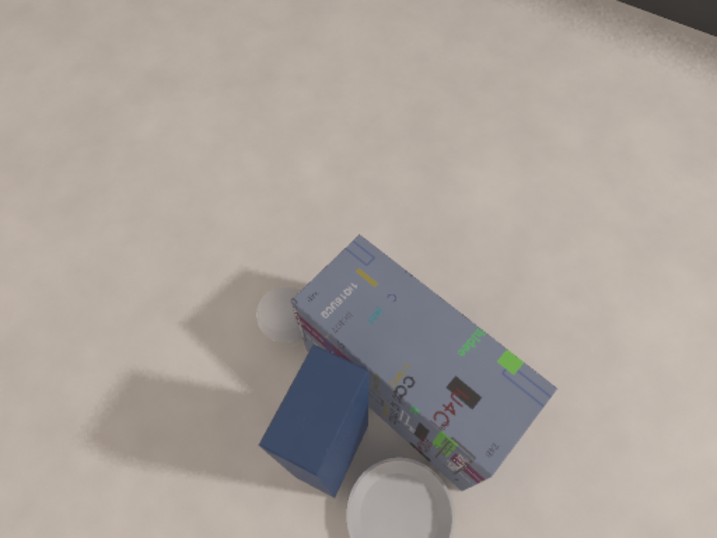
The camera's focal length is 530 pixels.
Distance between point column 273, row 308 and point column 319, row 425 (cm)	15.4
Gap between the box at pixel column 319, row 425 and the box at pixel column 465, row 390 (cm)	1.1
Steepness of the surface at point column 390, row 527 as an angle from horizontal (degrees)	0
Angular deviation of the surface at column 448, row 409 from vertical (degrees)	90
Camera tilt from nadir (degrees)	27
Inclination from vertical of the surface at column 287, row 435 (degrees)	90
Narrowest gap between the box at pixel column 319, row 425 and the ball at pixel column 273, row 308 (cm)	5.4
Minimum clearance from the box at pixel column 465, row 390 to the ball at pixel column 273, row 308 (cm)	0.5
